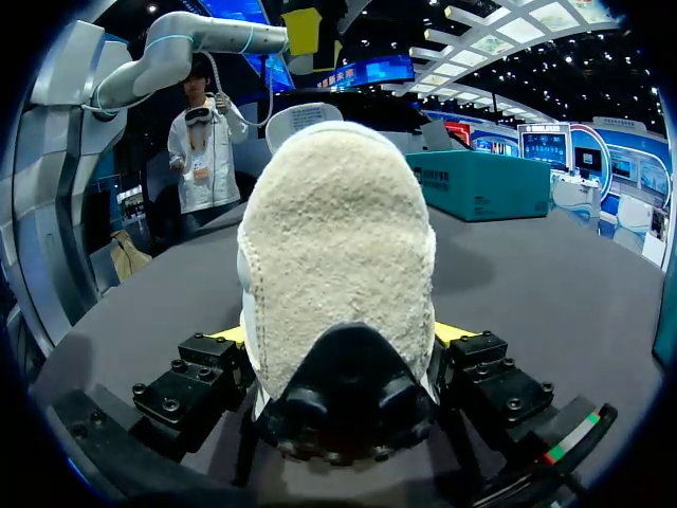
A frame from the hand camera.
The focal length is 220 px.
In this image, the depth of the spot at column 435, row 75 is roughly 451.2 centimeters.
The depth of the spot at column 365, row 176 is 6.1 centimeters.
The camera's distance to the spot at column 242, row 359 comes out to 7.7 centimeters.
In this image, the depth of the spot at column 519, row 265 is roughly 21.3 centimeters.
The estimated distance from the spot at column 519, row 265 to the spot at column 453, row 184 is 26.0 centimeters.
